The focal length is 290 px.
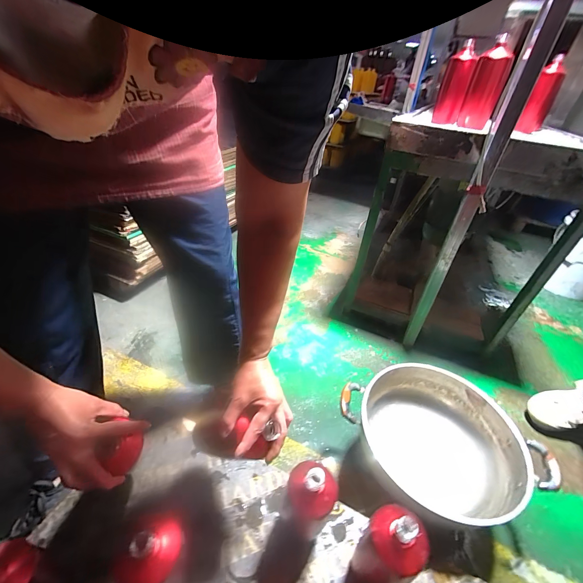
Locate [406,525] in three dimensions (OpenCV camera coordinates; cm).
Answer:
(15.9, 32.6, 39.8)

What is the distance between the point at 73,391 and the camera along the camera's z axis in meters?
0.39

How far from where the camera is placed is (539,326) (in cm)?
118.9

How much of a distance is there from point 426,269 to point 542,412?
26.00 inches

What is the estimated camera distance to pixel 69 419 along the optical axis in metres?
0.36

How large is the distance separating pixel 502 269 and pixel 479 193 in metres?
1.11

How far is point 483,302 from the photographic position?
132.3 cm

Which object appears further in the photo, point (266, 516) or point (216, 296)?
point (216, 296)

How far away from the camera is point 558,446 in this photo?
808 millimetres

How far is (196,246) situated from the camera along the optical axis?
0.50m

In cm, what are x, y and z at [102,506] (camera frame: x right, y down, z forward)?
(-35.4, 40.4, 53.6)

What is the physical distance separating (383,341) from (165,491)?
812 millimetres

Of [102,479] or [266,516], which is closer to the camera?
[102,479]

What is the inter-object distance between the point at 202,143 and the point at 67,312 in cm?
34.4

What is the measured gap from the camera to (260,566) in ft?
1.62

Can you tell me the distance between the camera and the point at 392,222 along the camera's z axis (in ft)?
5.67

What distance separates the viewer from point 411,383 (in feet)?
2.59

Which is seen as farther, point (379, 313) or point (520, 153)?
point (379, 313)

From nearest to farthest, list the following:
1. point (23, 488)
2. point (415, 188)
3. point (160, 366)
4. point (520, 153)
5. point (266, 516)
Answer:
point (266, 516) → point (23, 488) → point (520, 153) → point (160, 366) → point (415, 188)

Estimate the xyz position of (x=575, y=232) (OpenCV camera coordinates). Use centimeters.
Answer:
(72.6, -15.1, 73.2)

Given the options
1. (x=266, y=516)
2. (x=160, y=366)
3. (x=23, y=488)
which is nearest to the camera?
(x=266, y=516)

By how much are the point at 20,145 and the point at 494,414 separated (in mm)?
997

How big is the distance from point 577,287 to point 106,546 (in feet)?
6.16
